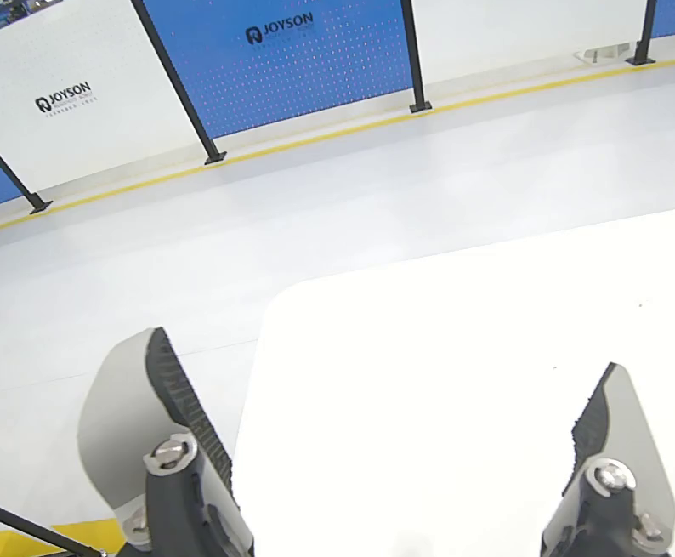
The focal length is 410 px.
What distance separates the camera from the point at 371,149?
2545 mm

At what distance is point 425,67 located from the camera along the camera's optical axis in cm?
270.7

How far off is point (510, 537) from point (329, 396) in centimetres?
18.9

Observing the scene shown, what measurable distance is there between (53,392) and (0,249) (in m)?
1.722

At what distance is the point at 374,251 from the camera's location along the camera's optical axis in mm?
1758

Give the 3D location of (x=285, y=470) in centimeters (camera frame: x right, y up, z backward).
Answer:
(-4.4, -15.5, -31.6)

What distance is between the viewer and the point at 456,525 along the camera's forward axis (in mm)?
246

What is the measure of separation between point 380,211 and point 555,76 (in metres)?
1.786

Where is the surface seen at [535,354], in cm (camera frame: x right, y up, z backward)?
(17.4, -6.5, -33.6)

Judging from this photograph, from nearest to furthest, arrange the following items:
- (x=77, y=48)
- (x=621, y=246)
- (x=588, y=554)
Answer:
(x=588, y=554)
(x=621, y=246)
(x=77, y=48)

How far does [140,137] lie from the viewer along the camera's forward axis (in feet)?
9.252

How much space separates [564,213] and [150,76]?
2388 mm

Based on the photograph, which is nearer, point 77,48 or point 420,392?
point 420,392

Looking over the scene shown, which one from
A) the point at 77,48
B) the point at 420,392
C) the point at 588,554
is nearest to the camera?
the point at 588,554

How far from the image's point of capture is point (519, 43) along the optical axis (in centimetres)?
260.8

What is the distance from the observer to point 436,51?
8.688ft

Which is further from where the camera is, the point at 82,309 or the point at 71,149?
the point at 71,149

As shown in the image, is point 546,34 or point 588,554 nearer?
point 588,554

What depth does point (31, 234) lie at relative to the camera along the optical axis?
2.864 metres

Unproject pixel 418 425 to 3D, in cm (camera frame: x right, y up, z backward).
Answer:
(6.5, -11.9, -31.4)

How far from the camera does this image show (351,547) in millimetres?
255

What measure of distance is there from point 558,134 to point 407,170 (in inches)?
32.25

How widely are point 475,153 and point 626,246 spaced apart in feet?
6.323
